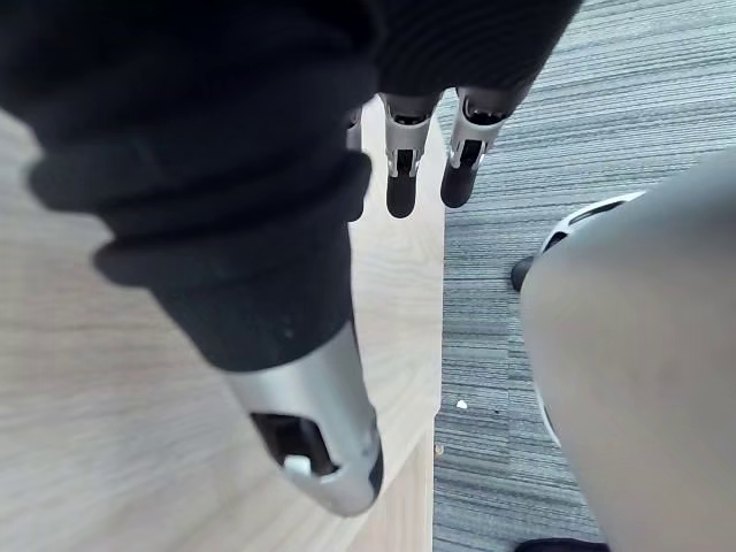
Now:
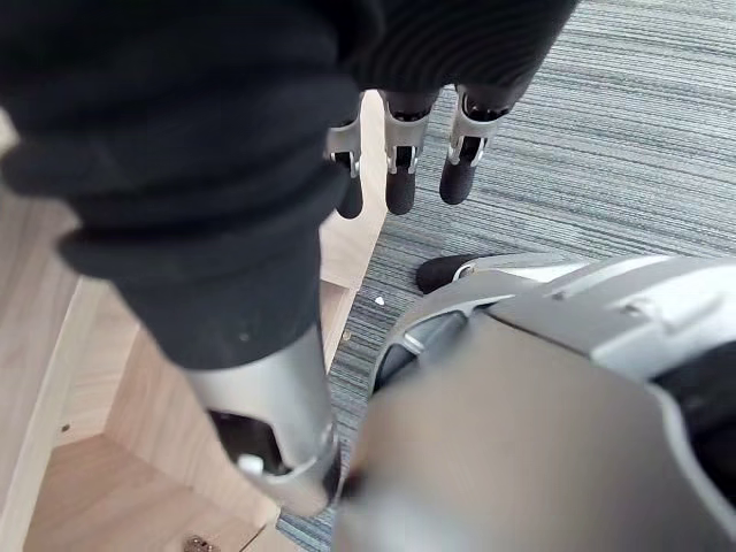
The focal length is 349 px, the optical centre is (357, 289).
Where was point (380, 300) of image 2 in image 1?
[462, 404]
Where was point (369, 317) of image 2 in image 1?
[457, 424]
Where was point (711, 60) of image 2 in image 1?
[724, 69]
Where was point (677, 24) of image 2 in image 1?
[674, 44]
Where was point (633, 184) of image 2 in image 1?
hidden
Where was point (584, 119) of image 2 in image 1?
[611, 167]
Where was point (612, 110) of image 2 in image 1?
[638, 151]
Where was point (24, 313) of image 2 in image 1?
out of view
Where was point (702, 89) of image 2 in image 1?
[724, 102]
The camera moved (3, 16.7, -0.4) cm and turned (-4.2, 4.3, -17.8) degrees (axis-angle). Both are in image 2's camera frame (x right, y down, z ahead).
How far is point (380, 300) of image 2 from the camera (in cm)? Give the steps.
Match in image 1: (462, 404)
Lens distortion: small
Without the rotation = (462, 404) rotated by (4.2, -4.3, 17.8) degrees = (398, 396)
Shift in y = 396 - 300 = 96 px
Pixels from centre = 396 - 289 = 107 px
Depth = (focal length · move down - pixels from centre · move ahead) / shift = (349 · 16.7 - 107 · (-0.4)) / 96 = (5828.3 - (-42.8)) / 96 = 5871.1 / 96 = 61.2 cm
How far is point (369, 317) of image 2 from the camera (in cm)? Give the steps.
Match in image 1: (457, 424)
Lens distortion: small
Without the rotation = (457, 424) rotated by (4.2, -4.3, 17.8) degrees = (387, 413)
Shift in y = 413 - 317 = 96 px
Pixels from centre = 413 - 289 = 124 px
Depth = (focal length · move down - pixels from centre · move ahead) / shift = (349 · 16.7 - 124 · (-0.4)) / 96 = (5828.3 - (-49.6)) / 96 = 5877.9 / 96 = 61.2 cm
